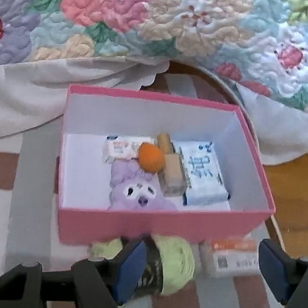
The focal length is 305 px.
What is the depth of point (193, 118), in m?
0.51
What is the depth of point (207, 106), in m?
0.49
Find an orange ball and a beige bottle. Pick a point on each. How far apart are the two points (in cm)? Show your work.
Orange ball: pixel (150, 157), depth ≈ 45.4 cm
Beige bottle: pixel (169, 171), depth ≈ 47.4 cm
Gap across the image ≈ 3.5 cm
Depth gap = 47.4 − 45.4 = 2.0 cm
Distance = √(gap across the image² + depth gap²) = √(3.5² + 2.0²) = 4.0 cm
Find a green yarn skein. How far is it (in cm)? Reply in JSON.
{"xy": [173, 265], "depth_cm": 35.4}
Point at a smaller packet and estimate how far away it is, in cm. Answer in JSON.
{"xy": [120, 149], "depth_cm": 47.3}
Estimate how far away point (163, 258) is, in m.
0.35
